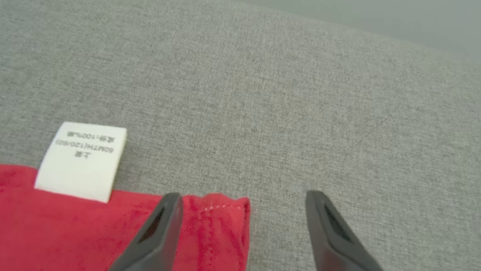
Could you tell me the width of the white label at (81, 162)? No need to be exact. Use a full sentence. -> The white label at (81, 162) is approximately 1 inch in width.
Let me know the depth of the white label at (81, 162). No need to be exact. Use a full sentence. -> Along the camera's viewing axis, the white label at (81, 162) is 5 inches out.
